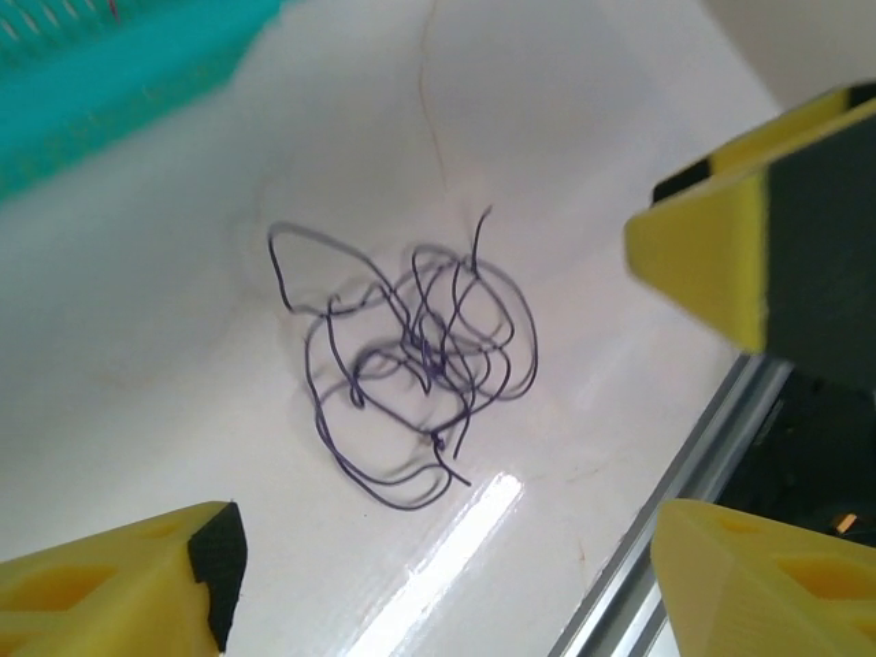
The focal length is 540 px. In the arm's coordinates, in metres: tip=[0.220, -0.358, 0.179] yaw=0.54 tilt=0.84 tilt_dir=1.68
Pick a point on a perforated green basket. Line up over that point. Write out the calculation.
Perforated green basket: pixel (92, 69)
Where the gripper would land: (296, 508)
Error right in the picture ~ -0.077 m
Error up in the picture ~ 0.113 m
Picture right, in the arm's axes = (cos(yaw), sin(yaw)) = (cos(0.54), sin(0.54)) = (0.858, 0.514)
Picture up, in the arm's axes = (-sin(yaw), cos(yaw)) = (-0.514, 0.858)
Move = error right * picture right + error up * picture up = -0.077 * (0.858, 0.514) + 0.113 * (-0.514, 0.858) = (-0.124, 0.057) m
New position = tip + move = (0.220, -0.358) + (-0.124, 0.057) = (0.096, -0.301) m
Distance to move = sqrt((-0.124)**2 + 0.057**2) = 0.136 m
Already lined up (within 0.02 m)? 0.136 >= 0.02, so no
